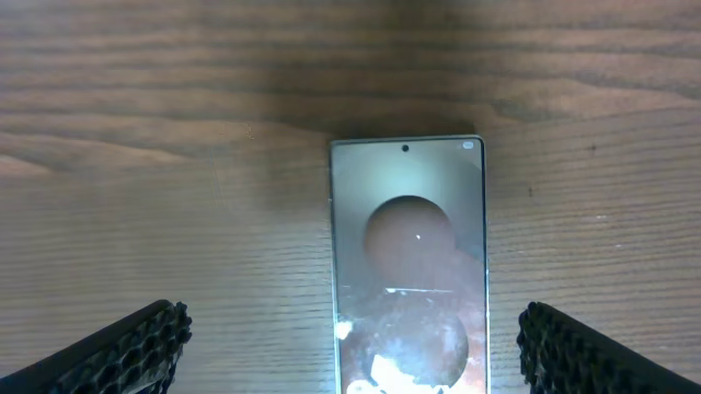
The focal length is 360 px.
The distance from the camera to the phone @ 408,181 comes out to 17 cm.
To point right at the phone @ 408,181, I need to shift 3 cm right and 0 cm up.
